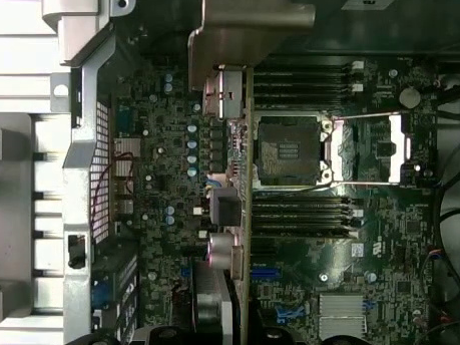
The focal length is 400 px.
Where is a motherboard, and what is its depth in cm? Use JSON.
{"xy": [342, 130], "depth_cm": 36.1}
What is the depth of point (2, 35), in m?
0.395
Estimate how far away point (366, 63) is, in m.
0.370
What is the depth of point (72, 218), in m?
0.230
